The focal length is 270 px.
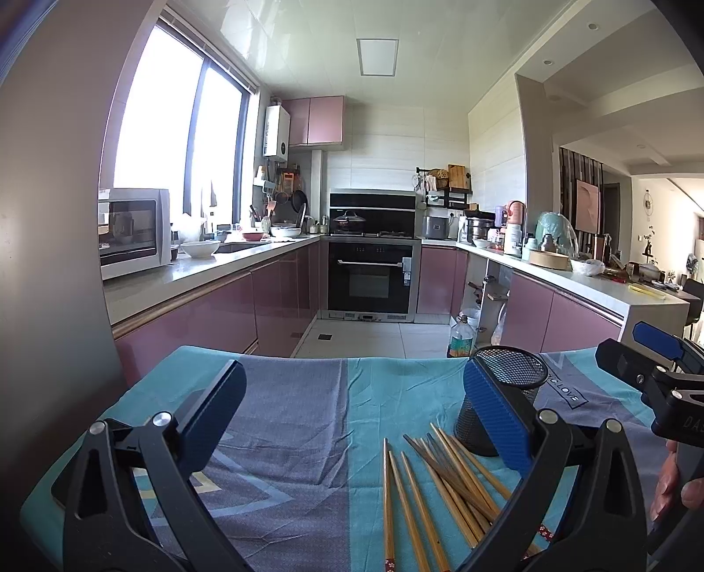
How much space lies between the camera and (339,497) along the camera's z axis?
0.177 metres

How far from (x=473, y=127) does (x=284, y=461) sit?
3080 millimetres

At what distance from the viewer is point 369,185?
8.943ft

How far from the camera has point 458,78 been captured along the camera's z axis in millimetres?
1700

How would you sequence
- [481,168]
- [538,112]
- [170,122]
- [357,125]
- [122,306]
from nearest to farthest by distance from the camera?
[122,306] < [170,122] < [538,112] < [481,168] < [357,125]

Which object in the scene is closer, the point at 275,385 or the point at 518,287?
the point at 275,385

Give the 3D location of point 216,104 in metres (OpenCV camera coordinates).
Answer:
(-1.043, -1.363, 1.535)

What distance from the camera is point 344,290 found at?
247.8 cm

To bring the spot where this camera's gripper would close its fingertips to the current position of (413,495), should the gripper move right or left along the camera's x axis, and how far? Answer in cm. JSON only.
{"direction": "right", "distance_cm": 5.3}

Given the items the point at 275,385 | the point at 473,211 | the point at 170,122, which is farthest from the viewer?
the point at 473,211

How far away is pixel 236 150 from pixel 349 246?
1.340 metres

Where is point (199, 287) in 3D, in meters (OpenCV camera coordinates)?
(-0.441, 0.010, 0.688)

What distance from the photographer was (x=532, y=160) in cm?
143.7

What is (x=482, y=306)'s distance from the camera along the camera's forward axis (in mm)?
1700

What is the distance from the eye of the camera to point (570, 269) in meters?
0.926

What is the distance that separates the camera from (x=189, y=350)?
38.7 cm

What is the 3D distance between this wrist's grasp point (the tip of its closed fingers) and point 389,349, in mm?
1928

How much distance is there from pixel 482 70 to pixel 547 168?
961 mm

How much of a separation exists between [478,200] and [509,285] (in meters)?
1.403

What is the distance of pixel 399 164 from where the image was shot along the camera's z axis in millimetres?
2643

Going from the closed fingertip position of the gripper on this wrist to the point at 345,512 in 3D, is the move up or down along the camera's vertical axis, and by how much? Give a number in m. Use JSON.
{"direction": "down", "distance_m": 0.151}

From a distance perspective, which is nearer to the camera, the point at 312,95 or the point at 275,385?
the point at 275,385

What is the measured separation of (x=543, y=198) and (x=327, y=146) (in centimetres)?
204.6

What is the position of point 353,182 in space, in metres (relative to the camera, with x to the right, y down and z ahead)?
(0.006, -1.067, 2.735)

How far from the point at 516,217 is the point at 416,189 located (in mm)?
1306

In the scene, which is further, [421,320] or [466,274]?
[421,320]

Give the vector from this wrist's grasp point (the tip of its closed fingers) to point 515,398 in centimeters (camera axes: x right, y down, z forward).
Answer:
(5.5, 0.4, -5.7)
